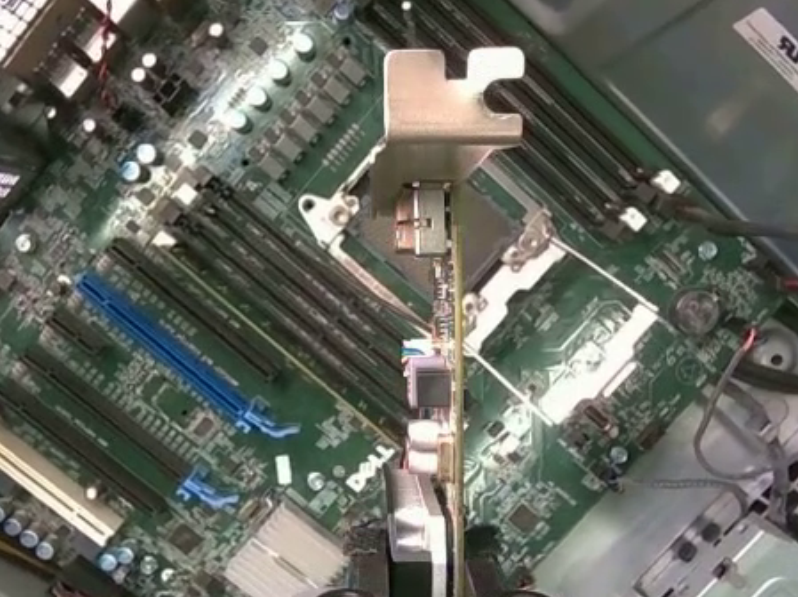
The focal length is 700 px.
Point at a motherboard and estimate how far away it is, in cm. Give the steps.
Pixel: (157, 379)
Opposite edges: (76, 105), (576, 521)
Size in pixels = √((576 − 76)² + (521 − 105)²) = 650 px
True size ≈ 29.0 cm
Distance = focal length × true size / size in pixels = 700 × 29.0 / 650 = 31.2 cm
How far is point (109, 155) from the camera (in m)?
0.298
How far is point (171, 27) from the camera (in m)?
0.290
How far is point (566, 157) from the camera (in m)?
0.301
